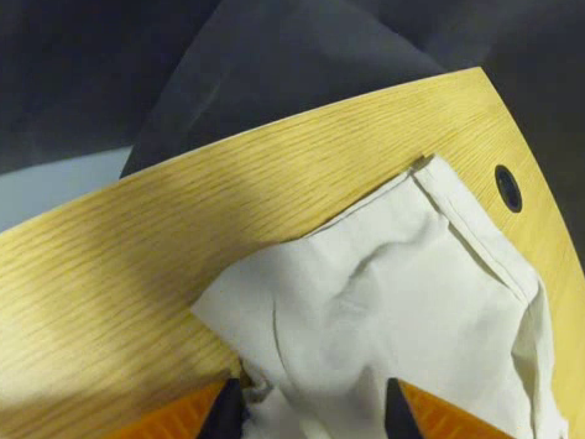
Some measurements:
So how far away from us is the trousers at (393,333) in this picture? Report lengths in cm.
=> approx. 18 centimetres
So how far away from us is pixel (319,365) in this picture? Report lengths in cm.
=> approx. 15 centimetres
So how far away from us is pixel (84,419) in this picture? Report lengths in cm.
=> approx. 11 centimetres
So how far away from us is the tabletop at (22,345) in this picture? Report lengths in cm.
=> approx. 11 centimetres
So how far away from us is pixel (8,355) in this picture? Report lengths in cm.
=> approx. 10 centimetres
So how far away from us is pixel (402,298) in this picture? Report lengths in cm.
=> approx. 20 centimetres
